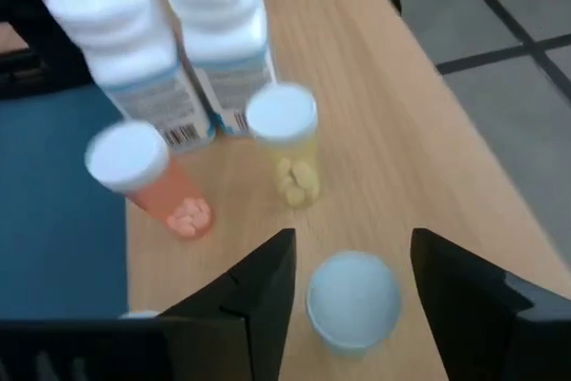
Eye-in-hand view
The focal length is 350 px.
### Counting items across the picture from one side, which side, left or right, should you count from for the yellowish bottle seen at (281, 110) to be counted before the white-capped medicine bottle seen at (118, 31)?
Right

### After turning the picture upside down, would the orange bottle seen at (131, 164) end up nearer the top edge than the white-capped medicine bottle seen at (118, 31)?
Yes

### Suppose someone mistakenly exchanged the positions of the orange bottle seen at (131, 164) and the yellowish bottle seen at (281, 110). Would the yellowish bottle seen at (281, 110) end up on the right or left of the orange bottle seen at (131, 164) from this camera's view?
Left

### To measure how far the orange bottle seen at (131, 164) is from the gripper, holding the tape's zero end at the gripper, which way would the tape run as seen from the camera, right or left?
Left

